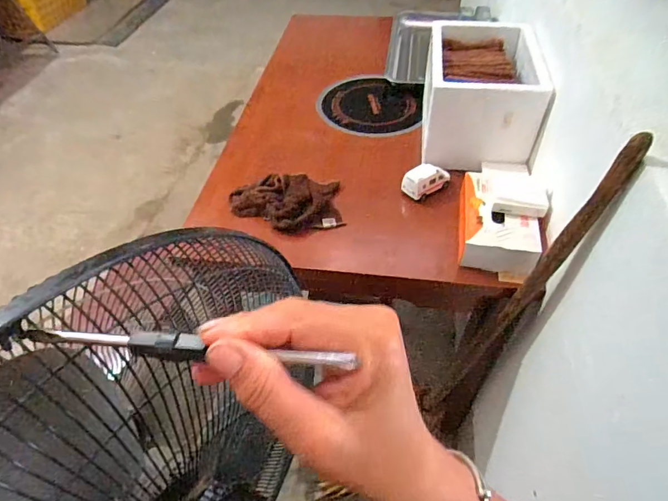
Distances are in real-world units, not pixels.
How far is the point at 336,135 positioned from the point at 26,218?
1808mm

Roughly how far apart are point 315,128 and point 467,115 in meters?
0.40

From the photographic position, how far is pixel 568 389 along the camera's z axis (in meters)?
0.62

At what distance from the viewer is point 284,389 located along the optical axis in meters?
0.18

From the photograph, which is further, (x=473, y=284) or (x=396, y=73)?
(x=396, y=73)

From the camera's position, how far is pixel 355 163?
42.05 inches

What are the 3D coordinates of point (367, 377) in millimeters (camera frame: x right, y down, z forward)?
(14, 52, 182)

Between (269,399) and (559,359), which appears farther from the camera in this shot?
(559,359)

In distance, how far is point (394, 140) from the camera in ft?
3.68

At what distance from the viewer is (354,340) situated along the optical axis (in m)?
0.18

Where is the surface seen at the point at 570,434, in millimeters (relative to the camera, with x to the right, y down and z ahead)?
(321, 250, 602)

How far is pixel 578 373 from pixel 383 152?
67.7 cm

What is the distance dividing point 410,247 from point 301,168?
0.34 metres

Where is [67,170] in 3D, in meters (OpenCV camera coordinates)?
(-1.408, -0.423, 2.342)

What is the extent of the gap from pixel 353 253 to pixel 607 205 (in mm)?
454

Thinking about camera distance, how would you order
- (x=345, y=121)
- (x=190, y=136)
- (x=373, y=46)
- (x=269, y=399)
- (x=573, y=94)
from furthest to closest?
(x=190, y=136) → (x=373, y=46) → (x=345, y=121) → (x=573, y=94) → (x=269, y=399)

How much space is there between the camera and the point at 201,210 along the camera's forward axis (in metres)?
0.95

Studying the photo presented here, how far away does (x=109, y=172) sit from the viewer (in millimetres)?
2363

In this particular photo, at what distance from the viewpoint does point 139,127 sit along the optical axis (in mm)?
2580

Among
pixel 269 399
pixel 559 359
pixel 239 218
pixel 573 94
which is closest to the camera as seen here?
pixel 269 399

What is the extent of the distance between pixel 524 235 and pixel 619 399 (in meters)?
0.35

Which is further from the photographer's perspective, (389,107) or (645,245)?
(389,107)

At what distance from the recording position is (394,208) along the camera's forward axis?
38.51 inches
